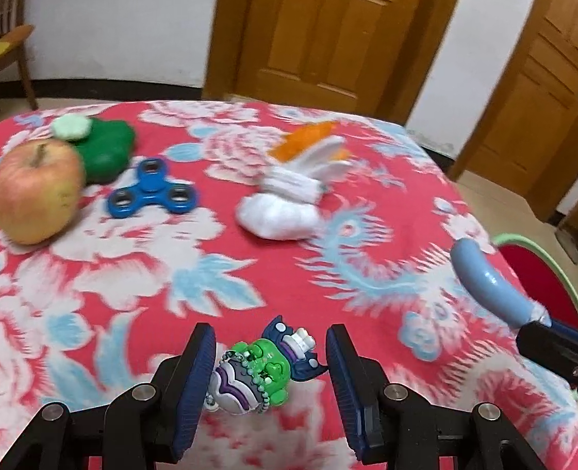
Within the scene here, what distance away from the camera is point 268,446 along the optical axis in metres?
0.136

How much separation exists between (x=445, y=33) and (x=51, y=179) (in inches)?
59.21

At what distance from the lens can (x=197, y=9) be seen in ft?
3.591

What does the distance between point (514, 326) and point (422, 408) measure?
0.322ft

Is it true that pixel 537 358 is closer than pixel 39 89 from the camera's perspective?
Yes

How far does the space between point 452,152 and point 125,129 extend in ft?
5.425

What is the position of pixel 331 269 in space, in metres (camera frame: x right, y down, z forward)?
(0.031, 0.024, 0.226)

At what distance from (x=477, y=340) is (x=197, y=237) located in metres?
0.228

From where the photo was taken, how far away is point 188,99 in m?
1.415

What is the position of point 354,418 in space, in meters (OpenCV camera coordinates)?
(0.018, 0.048, 0.072)

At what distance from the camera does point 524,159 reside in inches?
64.90

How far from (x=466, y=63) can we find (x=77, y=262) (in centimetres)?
159.3

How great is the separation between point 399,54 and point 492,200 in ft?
3.256

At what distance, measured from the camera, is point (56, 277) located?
0.165 meters

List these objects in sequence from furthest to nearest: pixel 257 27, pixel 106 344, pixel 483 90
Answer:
pixel 257 27 > pixel 483 90 > pixel 106 344

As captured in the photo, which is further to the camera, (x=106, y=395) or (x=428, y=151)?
(x=428, y=151)

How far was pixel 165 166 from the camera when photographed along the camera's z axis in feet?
0.833

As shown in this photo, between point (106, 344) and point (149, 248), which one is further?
point (149, 248)

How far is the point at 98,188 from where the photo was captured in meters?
0.227

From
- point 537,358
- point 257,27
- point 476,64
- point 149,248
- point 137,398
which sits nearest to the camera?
point 137,398

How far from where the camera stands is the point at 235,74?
5.121 feet

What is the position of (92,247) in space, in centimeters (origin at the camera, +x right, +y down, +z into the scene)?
(-13.3, 0.8, 18.7)

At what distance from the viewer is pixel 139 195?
8.80 inches
